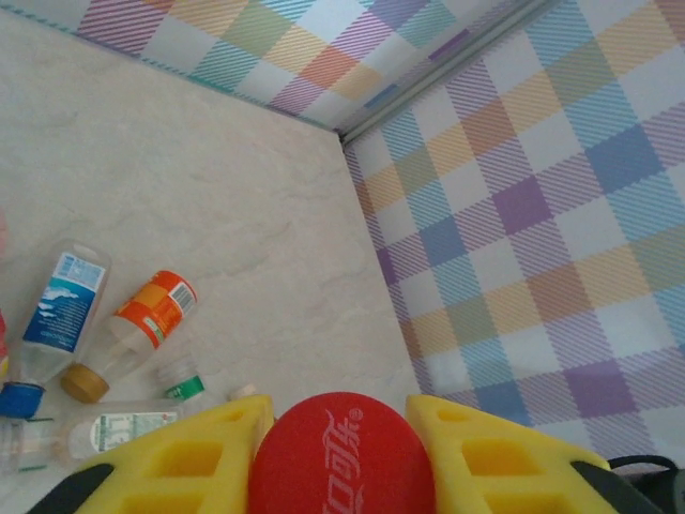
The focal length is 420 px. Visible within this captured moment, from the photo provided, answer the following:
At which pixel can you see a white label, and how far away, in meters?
(107, 435), 0.364 meters

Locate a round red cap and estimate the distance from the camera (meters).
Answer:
[341, 462], 0.066 meters

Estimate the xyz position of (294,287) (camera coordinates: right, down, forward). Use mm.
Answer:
(-68, 48, 691)

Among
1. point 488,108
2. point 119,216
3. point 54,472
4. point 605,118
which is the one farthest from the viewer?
point 488,108

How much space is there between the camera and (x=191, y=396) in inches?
17.60

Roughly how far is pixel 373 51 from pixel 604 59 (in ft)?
1.32

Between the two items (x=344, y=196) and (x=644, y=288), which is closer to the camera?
(x=644, y=288)

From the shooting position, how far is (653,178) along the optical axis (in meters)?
0.67

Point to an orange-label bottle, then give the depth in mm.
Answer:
[145,321], 426 mm

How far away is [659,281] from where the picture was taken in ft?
2.18

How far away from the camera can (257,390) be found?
564 mm

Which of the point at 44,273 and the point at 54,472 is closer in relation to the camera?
the point at 54,472

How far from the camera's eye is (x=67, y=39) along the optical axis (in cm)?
55.1

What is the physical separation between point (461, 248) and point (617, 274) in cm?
27.7

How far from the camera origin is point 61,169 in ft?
1.57

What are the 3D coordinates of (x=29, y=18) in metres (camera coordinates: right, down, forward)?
(-0.392, -0.306, 0.533)

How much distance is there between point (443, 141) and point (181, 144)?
54.3 centimetres

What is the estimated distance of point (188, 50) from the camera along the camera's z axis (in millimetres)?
664

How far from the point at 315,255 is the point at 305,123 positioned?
1.046 ft

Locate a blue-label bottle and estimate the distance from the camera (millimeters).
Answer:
[62, 305], 378 millimeters

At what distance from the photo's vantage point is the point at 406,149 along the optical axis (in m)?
0.96
